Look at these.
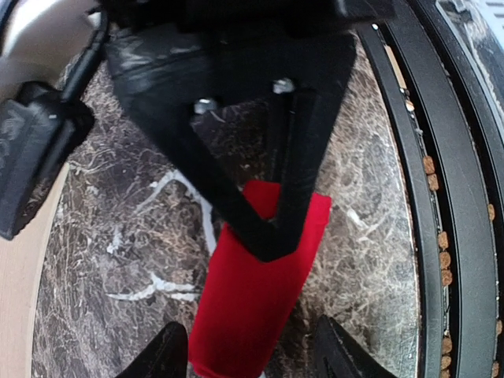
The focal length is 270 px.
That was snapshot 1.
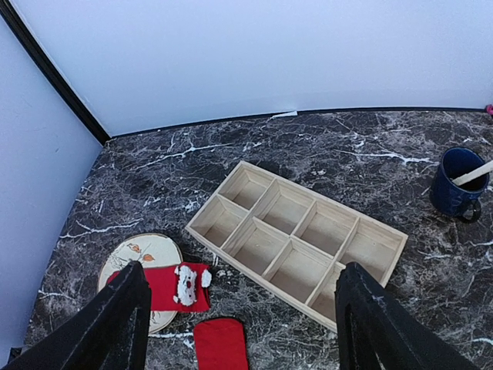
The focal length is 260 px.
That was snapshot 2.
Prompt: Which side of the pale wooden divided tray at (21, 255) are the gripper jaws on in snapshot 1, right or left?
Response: right

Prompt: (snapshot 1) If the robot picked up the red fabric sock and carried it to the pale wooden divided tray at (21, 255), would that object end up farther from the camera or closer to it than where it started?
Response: farther

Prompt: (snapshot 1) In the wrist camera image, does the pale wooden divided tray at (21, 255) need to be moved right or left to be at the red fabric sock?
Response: right

